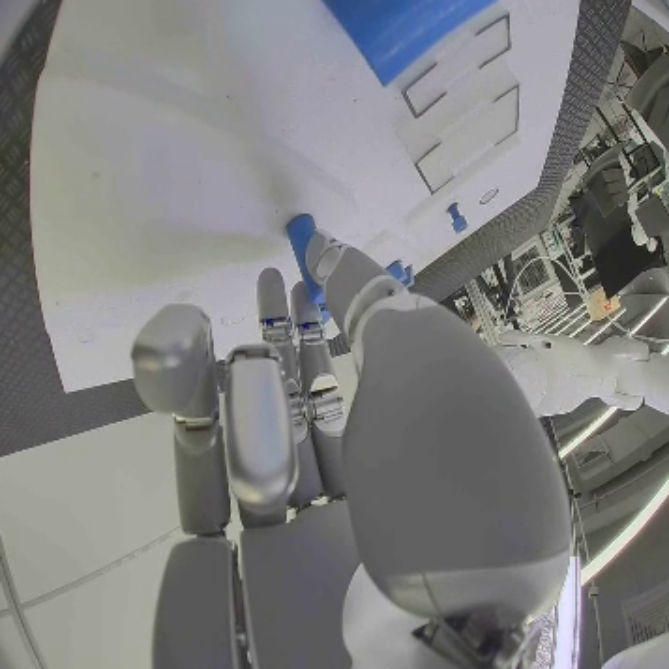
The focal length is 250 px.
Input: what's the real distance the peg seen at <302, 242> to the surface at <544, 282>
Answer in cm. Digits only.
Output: 272.8
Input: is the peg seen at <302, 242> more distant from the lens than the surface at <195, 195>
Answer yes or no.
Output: yes
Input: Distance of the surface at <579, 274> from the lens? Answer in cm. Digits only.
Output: 207.9
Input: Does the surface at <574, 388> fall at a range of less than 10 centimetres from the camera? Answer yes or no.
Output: no
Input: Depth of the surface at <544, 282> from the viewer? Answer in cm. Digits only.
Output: 189.4
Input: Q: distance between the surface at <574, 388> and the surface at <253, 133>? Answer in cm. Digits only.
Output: 52.8
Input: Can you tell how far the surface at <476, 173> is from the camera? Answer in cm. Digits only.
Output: 16.7
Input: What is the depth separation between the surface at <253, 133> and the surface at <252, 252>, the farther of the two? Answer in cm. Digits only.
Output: 6.1
